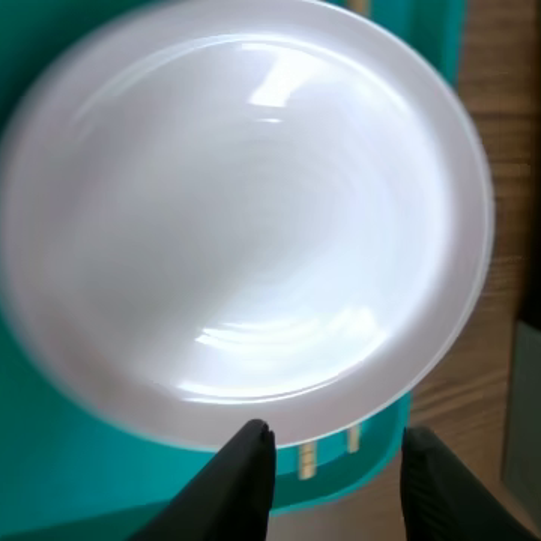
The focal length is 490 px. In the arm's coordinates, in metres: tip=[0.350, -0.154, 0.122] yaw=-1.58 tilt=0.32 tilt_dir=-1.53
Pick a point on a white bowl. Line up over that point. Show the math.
White bowl: at (239, 200)
Going straight down, the gripper lands at: (244, 232)
Offset right in the picture: about -0.001 m
Offset up in the picture: about 0.013 m
Picture right, in the arm's axes = (cos(yaw), sin(yaw)) = (cos(-1.58), sin(-1.58)) = (-0.009, -1.000)
Picture up, in the arm's axes = (-sin(yaw), cos(yaw)) = (1.000, -0.009)
Move = offset right * picture right + offset up * picture up = -0.001 * (-0.009, -1.000) + 0.013 * (1.000, -0.009) = (0.013, 0.001) m
Goal = tip + move = (0.350, -0.154) + (0.013, 0.001) = (0.363, -0.153) m
Length of the move = sqrt(0.013^2 + 0.001^2) = 0.013 m
Lined up already (within 0.02 m)? 0.013 < 0.02, so yes
